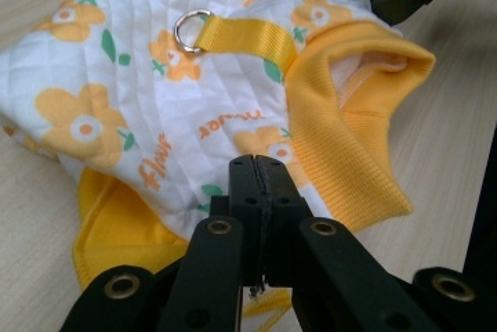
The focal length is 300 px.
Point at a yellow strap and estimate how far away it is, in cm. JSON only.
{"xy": [250, 36], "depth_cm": 11.9}
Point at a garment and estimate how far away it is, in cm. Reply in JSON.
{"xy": [144, 112], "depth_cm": 9.9}
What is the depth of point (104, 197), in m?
0.109
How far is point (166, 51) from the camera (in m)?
0.122
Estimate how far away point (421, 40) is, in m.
0.234
